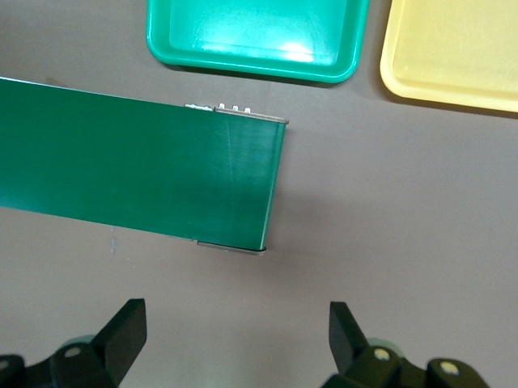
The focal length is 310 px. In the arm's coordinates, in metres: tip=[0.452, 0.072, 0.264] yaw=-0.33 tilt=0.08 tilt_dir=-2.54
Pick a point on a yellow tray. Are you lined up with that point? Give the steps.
Yellow tray: at (450, 52)
Where the gripper would land: (258, 215)
Gap right in the image ≈ 0.233 m
Gap up in the image ≈ 0.188 m
Image right, in the arm's axes = (cos(yaw), sin(yaw)) = (cos(-0.33), sin(-0.33)) = (0.946, -0.324)
Image up, in the arm's axes = (-sin(yaw), cos(yaw)) = (0.324, 0.946)
Move = gap right × image right + gap up × image up = 0.233 × (0.946, -0.324) + 0.188 × (0.324, 0.946) = (0.281, 0.102) m
Target = tip + move = (0.452, 0.072) + (0.281, 0.102) = (0.733, 0.174) m
Length of the move = √(0.281² + 0.102²) = 0.299 m
Lined up (within 0.02 m)? 0.299 ≥ 0.02, so no
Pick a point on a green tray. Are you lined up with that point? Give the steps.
Green tray: at (308, 40)
Where the gripper would land: (258, 215)
Gap right in the image ≈ 0.062 m
Gap up in the image ≈ 0.204 m
Image right, in the arm's axes = (cos(yaw), sin(yaw)) = (cos(-0.33), sin(-0.33)) = (0.946, -0.324)
Image up, in the arm's axes = (-sin(yaw), cos(yaw)) = (0.324, 0.946)
Move = gap right × image right + gap up × image up = 0.062 × (0.946, -0.324) + 0.204 × (0.324, 0.946) = (0.125, 0.173) m
Target = tip + move = (0.452, 0.072) + (0.125, 0.173) = (0.577, 0.245) m
Length of the move = √(0.125² + 0.173²) = 0.213 m
Lined up (within 0.02 m)? 0.213 ≥ 0.02, so no
